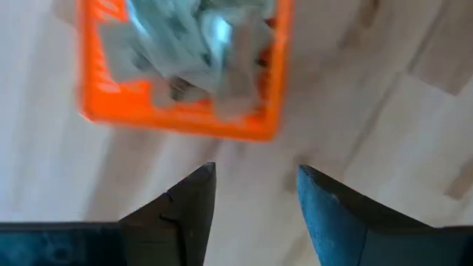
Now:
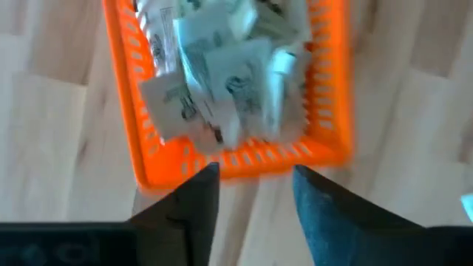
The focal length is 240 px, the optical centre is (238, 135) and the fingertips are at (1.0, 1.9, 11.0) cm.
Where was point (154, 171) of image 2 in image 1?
[100, 104]
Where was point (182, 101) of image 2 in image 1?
[136, 51]
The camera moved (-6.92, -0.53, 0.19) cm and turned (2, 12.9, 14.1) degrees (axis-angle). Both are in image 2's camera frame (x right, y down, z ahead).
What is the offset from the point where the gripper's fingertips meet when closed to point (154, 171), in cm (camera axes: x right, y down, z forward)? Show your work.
Match in image 1: (100, 104)
Lens distortion: small
Without the rotation = (100, 104) rotated by (-2, -12.9, -14.1) degrees = (13, 156)
Parallax in x = 13 - 154 = -141 px
Pixels from centre = 13 - 238 = -225 px
Depth = (focal length · move right - pixels from centre · move ahead) / parallax = (240 · (-6.92) - (-225) · 0.19) / (-141) = (-1660.8 - (-42.75)) / (-141) = -1618.05 / (-141) = 11.5 cm
Right of the camera = (x - centre x) · depth / focal length = (154 - 238) · 11.5 / 240 = -4.0 cm
Down from the camera = (y - centre y) · depth / focal length = (171 - 135) · 11.5 / 240 = 1.7 cm
Offset = (right, down, depth) - fingertips = (-4.0, 1.7, 11.5) - (1.0, 1.9, 11.0) = (-5.0, -0.2, 0.5) cm
Between the fingers? no
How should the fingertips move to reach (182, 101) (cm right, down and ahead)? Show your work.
Match in image 1: (136, 51)
Lens distortion: small
Without the rotation = (136, 51) rotated by (-2, -12.9, -14.1) degrees = (46, 87)
Parallax in x = 46 - 182 = -136 px
Pixels from centre = 46 - 238 = -192 px
Depth = (focal length · move right - pixels from centre · move ahead) / parallax = (240 · (-6.92) - (-192) · 0.19) / (-136) = (-1660.8 - (-36.48)) / (-136) = -1624.32 / (-136) = 11.9 cm
Right of the camera = (x - centre x) · depth / focal length = (182 - 238) · 11.9 / 240 = -2.8 cm
Down from the camera = (y - centre y) · depth / focal length = (101 - 135) · 11.9 / 240 = -1.7 cm
Offset = (right, down, depth) - fingertips = (-2.8, -1.7, 11.9) - (1.0, 1.9, 11.0) = (-3.8, -3.6, 0.9) cm
Between the fingers? no
